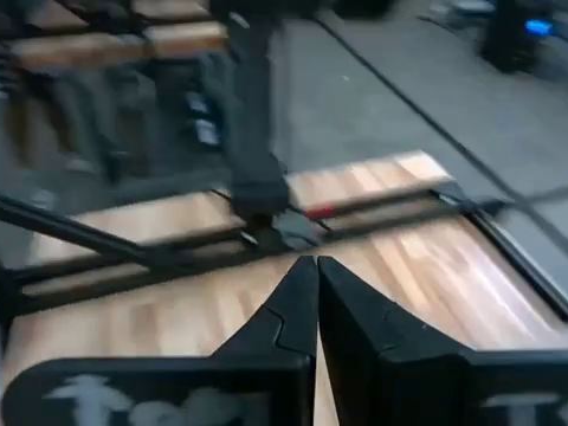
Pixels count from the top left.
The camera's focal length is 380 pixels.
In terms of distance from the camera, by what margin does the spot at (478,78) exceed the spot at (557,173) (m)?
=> 0.81 m
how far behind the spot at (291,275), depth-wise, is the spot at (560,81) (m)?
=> 2.87 m
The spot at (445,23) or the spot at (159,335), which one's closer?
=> The spot at (159,335)
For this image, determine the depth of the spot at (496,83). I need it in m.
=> 2.91 m
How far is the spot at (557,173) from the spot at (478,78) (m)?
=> 1.16 m
